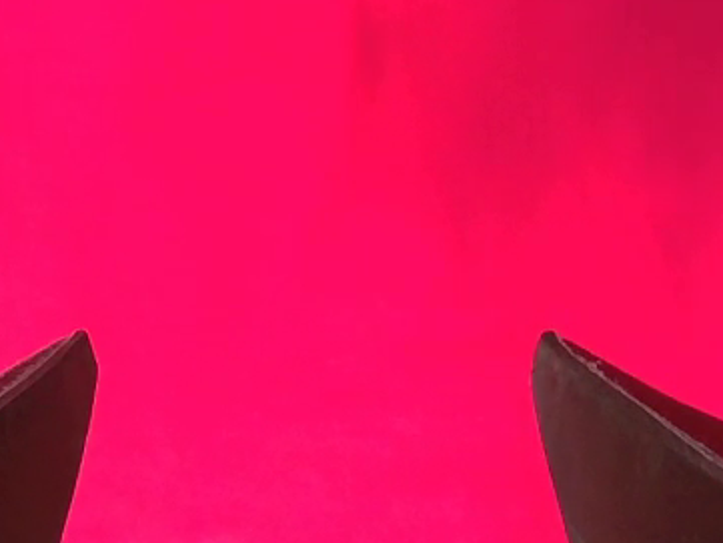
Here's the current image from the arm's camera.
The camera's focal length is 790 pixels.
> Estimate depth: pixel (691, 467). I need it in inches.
3.5 inches or so.
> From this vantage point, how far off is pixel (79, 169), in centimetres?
About 24.0 centimetres.
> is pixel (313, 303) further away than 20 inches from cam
no
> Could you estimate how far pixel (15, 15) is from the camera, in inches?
Approximately 8.9 inches.
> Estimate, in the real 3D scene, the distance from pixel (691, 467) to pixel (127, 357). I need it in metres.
Around 0.208 metres, point to point.
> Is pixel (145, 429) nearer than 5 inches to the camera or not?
no
